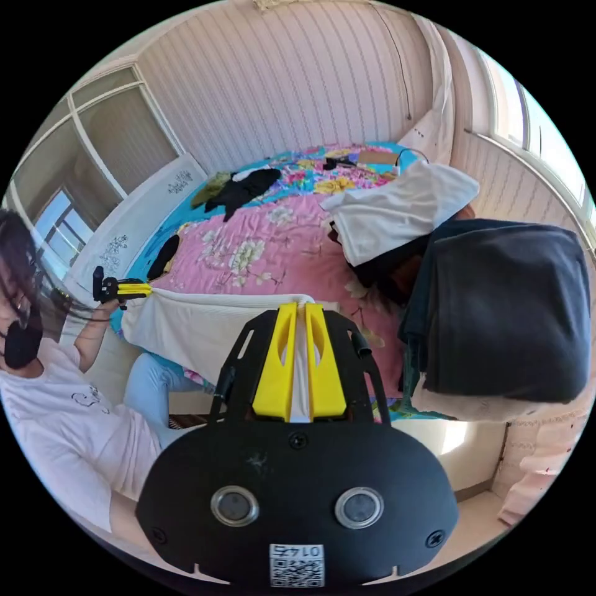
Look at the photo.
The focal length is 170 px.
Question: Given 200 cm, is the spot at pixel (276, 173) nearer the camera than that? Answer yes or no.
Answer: Yes

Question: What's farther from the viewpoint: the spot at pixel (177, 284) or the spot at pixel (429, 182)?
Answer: The spot at pixel (177, 284)

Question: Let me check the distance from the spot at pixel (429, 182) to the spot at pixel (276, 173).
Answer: 103.8 cm

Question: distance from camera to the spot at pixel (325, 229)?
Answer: 57.2 cm

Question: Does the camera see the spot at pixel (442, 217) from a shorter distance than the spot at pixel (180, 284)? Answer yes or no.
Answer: Yes

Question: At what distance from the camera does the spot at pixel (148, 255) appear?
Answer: 100.8 cm

